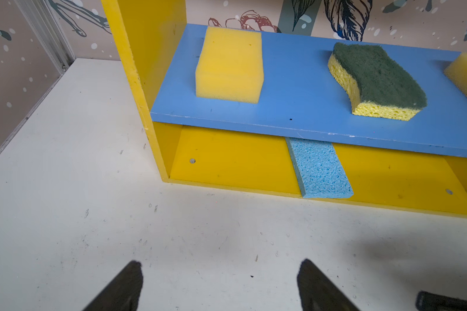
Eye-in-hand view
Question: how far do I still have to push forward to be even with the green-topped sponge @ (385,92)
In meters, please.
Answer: 0.152 meters

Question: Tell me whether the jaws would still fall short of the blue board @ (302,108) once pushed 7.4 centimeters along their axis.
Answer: Yep

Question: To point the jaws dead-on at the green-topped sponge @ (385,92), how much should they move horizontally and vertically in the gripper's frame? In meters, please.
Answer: Right: 0.176 meters / up: 0.049 meters

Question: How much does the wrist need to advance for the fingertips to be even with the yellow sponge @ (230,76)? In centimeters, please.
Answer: 15.4 centimeters

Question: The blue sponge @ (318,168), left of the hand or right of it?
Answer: Right

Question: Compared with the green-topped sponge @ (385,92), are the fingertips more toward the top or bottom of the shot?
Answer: Bottom

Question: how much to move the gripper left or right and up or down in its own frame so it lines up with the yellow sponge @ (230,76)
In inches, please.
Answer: Right: 0.5 inches / up: 2.5 inches

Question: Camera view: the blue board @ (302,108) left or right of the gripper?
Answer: Right

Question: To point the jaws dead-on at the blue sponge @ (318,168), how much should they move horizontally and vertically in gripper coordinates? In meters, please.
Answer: Right: 0.162 meters / down: 0.075 meters

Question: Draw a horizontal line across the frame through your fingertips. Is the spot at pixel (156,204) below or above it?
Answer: Above

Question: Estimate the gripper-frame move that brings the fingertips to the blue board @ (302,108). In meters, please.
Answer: Right: 0.095 meters / up: 0.031 meters / forward: 0.159 meters

